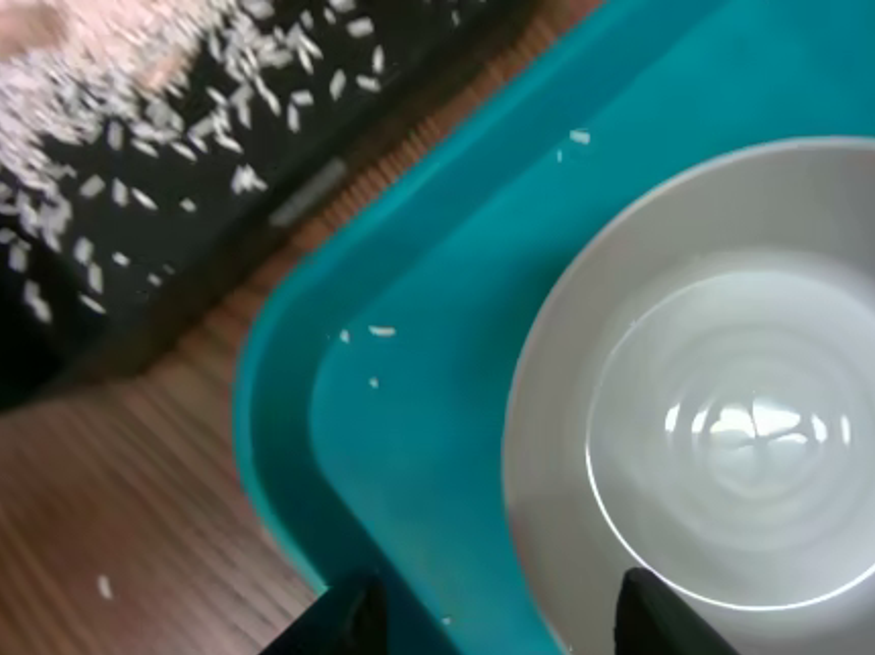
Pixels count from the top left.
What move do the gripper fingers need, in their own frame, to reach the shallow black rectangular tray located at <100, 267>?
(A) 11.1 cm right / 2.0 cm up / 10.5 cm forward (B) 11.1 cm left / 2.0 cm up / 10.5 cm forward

B

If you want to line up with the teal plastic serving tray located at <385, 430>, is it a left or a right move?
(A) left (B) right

A

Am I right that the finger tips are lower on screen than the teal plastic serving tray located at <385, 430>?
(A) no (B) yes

B

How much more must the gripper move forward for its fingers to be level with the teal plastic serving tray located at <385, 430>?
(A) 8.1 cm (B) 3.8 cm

A

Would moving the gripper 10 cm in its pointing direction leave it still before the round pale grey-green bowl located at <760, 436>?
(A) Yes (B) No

B

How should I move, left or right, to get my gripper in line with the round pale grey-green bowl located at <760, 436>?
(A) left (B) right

B

